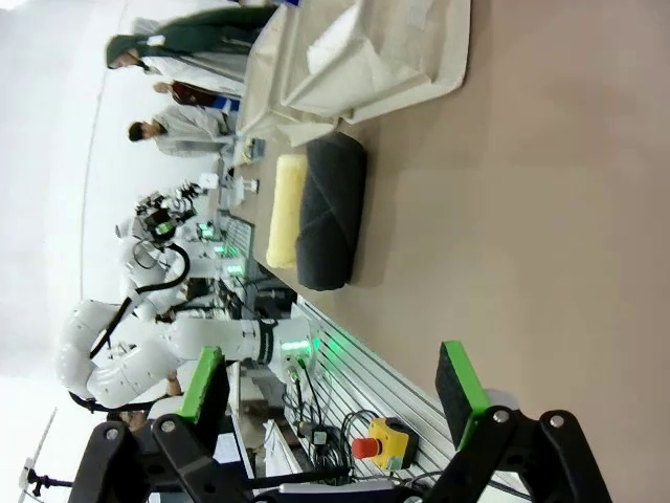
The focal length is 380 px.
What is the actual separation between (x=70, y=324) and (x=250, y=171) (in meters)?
1.627

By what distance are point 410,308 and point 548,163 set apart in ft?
0.721

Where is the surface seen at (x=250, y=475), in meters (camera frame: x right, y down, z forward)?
(-0.262, 0.660, 1.022)

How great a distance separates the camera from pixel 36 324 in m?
3.951

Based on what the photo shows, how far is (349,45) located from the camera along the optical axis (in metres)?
0.314

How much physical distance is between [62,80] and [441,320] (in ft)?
18.829

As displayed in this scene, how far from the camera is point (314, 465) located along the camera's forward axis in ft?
3.017

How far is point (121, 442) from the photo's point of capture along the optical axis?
0.272 feet

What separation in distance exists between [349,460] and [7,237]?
5.306m

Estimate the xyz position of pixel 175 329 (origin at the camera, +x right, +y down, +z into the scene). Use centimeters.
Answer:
(-38.8, 16.8, 85.6)

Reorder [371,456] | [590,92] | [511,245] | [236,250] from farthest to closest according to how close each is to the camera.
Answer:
[236,250]
[371,456]
[511,245]
[590,92]

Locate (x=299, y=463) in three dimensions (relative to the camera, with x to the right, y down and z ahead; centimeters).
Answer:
(-10.7, 60.3, 101.7)

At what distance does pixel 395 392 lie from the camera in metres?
0.678

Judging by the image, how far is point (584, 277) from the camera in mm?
229

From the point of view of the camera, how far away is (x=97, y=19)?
3881mm

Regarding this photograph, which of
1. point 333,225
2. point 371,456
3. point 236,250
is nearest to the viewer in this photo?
point 333,225

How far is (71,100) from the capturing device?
155.29 inches

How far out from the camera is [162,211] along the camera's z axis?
96.4 cm

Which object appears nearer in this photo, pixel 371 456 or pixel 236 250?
pixel 371 456

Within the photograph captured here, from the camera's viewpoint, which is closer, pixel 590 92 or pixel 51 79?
pixel 590 92

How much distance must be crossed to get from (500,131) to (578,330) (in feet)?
0.604

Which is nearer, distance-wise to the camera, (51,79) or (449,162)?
(449,162)

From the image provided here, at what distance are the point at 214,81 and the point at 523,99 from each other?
189.9cm
